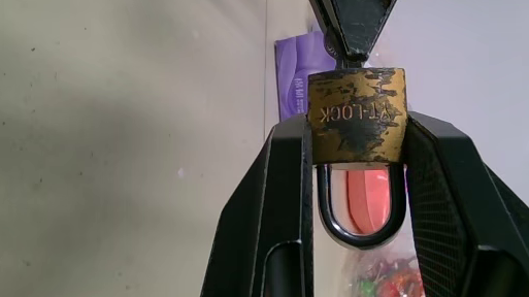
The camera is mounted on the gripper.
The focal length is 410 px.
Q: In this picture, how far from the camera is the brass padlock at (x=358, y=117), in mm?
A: 95 mm
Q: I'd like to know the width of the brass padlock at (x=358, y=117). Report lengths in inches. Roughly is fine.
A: 1 in
